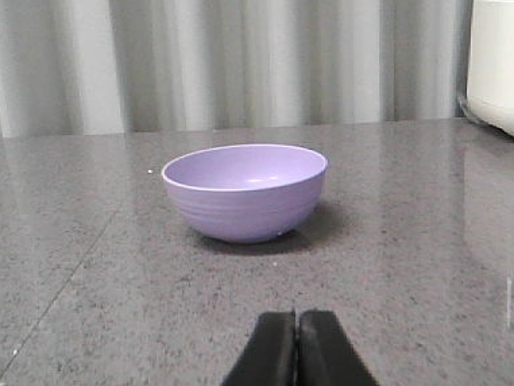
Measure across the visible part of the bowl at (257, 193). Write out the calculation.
Actual size ≈ 11.6 cm
Edge pixels: (167, 193), (320, 193)
Size in the image = 320 − 167 = 153 px
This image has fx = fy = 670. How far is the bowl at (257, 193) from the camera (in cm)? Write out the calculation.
Distance from the camera = focal length × actual size ÷ size in the image = 670 × 11.6 ÷ 153 = 50.8 cm
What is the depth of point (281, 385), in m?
0.090
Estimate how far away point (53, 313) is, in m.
0.433
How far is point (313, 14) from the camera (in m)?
0.916
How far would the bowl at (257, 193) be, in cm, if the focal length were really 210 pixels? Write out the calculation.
Distance from the camera = focal length × actual size ÷ size in the image = 210 × 11.6 ÷ 153 = 15.9 cm
